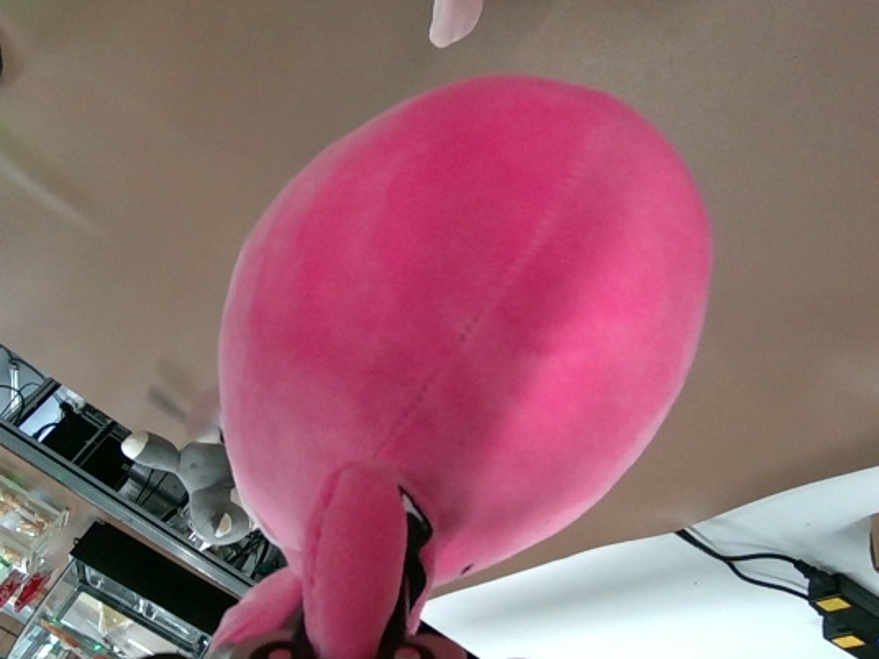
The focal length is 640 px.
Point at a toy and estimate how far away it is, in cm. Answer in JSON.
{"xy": [468, 299], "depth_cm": 17.4}
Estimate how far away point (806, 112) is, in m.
0.405
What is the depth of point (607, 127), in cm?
19.5
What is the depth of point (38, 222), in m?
0.882
